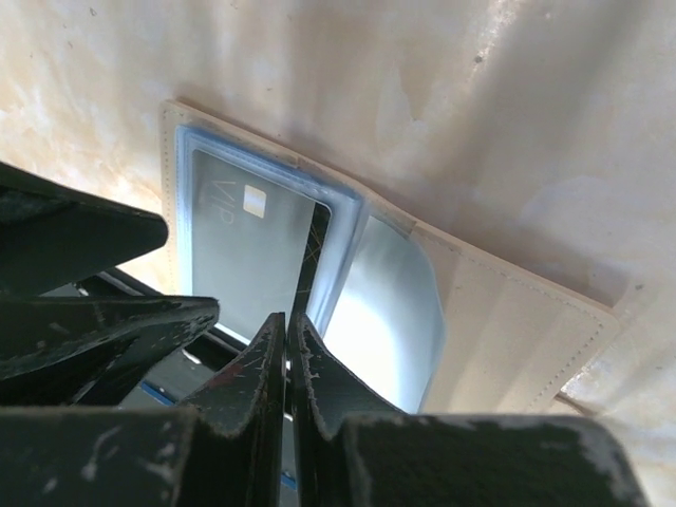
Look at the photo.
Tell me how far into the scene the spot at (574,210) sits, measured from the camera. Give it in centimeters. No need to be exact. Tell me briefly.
It's roughly 12 cm from the lens.
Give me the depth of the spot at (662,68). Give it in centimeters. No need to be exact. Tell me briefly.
Roughly 10 cm.
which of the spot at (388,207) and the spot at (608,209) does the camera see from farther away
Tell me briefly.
The spot at (388,207) is the farther one.
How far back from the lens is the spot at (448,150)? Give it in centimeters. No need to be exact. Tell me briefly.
Estimated at 13 cm.
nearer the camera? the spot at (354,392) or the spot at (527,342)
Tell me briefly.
It looks like the spot at (354,392) is nearer.
